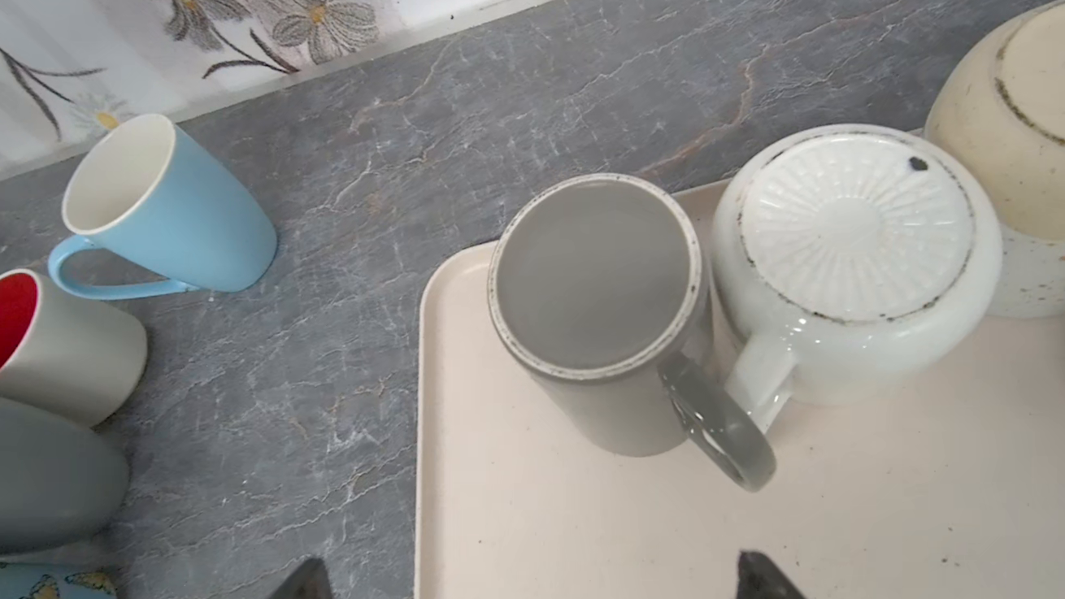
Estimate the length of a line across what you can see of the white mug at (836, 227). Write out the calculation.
Actual size ≈ 9.1 cm
Edges: (805, 131), (886, 382)
Size in pixels = sqrt((886 - 805)^2 + (382 - 131)^2) = 264 px
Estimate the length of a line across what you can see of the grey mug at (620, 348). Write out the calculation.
Actual size ≈ 6.1 cm
Edges: (534, 377), (712, 318)
Size in pixels = sqrt((712 - 534)^2 + (377 - 318)^2) = 188 px
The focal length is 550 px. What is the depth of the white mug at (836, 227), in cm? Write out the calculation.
Distance = focal length * actual size / size in pixels = 550 * 9.1 / 264 = 19.0 cm
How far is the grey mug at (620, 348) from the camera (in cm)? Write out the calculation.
Distance = focal length * actual size / size in pixels = 550 * 6.1 / 188 = 17.8 cm
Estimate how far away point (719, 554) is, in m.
0.240
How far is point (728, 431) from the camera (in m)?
0.185
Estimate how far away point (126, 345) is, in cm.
39.1
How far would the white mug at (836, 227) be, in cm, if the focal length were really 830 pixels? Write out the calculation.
Distance = focal length * actual size / size in pixels = 830 * 9.1 / 264 = 28.6 cm
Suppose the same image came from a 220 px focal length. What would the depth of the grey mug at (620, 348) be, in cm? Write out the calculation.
Distance = focal length * actual size / size in pixels = 220 * 6.1 / 188 = 7.1 cm
